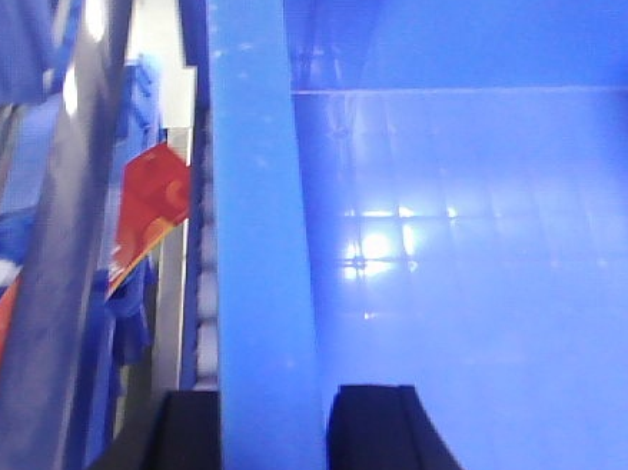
The estimated depth of the point at (447, 285) from the camera is 29 centimeters.
The direct distance between the point at (602, 403) and the point at (263, 383) works out to 22 centimeters.
As the crow flies, the point at (261, 336) to the point at (447, 285) is 20 centimeters.
Measured from the camera, the point at (263, 383) is 10 centimeters away.
Seen from the camera, of the point at (602, 403) and the point at (324, 386) the further one is the point at (324, 386).
The point at (324, 386) and the point at (532, 376) are 11 centimeters apart.
In camera coordinates, the point at (518, 410) has a depth of 27 centimeters.
